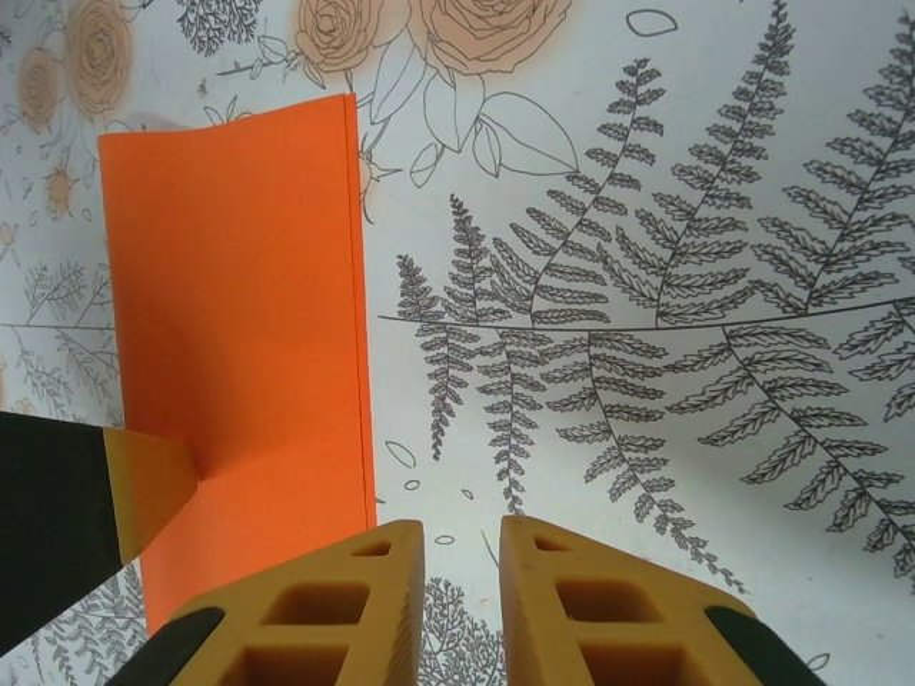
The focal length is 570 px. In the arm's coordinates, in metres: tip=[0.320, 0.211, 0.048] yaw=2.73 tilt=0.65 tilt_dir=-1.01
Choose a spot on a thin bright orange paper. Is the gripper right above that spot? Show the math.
Thin bright orange paper: at (233, 217)
Where the gripper would land: (544, 483)
Gap right in the picture ~ -0.095 m
Gap up in the picture ~ 0.062 m
Picture right, in the arm's axes = (cos(yaw), sin(yaw)) = (cos(2.73), sin(2.73)) = (-0.916, 0.400)
Picture up, in the arm's axes = (-sin(yaw), cos(yaw)) = (-0.400, -0.916)
Move = gap right * picture right + gap up * picture up = -0.095 * (-0.916, 0.400) + 0.062 * (-0.400, -0.916) = (0.062, -0.095) m
New position = tip + move = (0.320, 0.211) + (0.062, -0.095) = (0.382, 0.116) m
Length of the move = sqrt(0.062**2 + (-0.095)**2) = 0.113 m
Lined up (within 0.02 m)? 0.113 >= 0.02, so no
